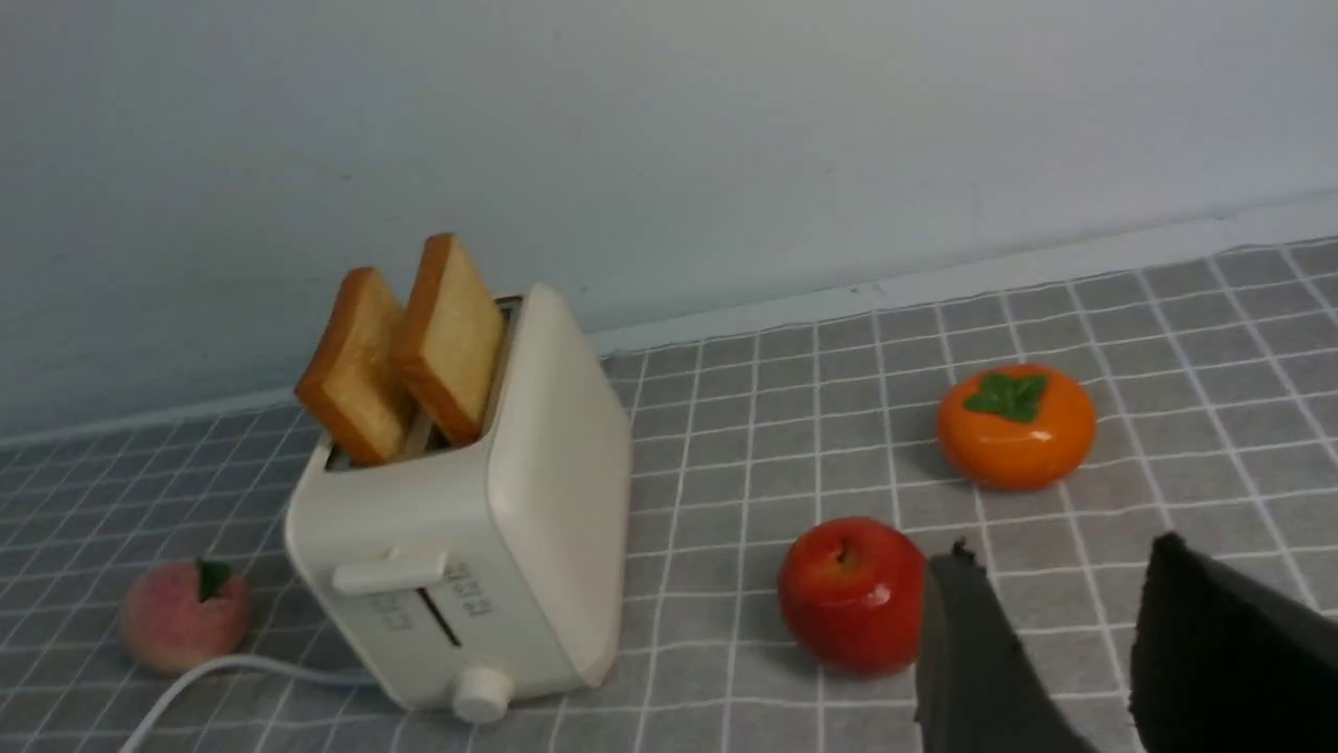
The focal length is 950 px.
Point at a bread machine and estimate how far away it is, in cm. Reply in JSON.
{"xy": [457, 545], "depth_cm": 44.0}
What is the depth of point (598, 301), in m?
0.81
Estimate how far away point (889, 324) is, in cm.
73.4
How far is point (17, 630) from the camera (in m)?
0.74
